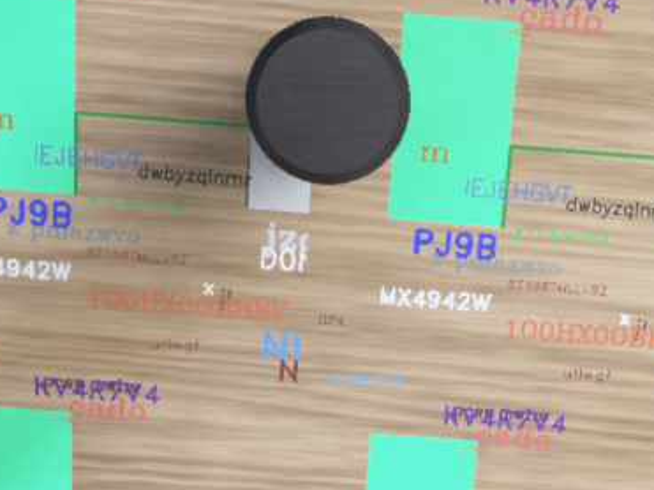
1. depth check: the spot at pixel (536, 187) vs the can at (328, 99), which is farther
spot at pixel (536, 187)
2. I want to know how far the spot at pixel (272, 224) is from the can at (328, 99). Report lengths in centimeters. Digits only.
15.0
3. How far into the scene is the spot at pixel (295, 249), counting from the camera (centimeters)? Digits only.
50.6
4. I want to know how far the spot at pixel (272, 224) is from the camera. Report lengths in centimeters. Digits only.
50.4
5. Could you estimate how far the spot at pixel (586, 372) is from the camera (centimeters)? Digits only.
51.0
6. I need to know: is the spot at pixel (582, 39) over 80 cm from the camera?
no
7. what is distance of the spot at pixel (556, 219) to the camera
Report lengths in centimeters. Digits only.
49.9
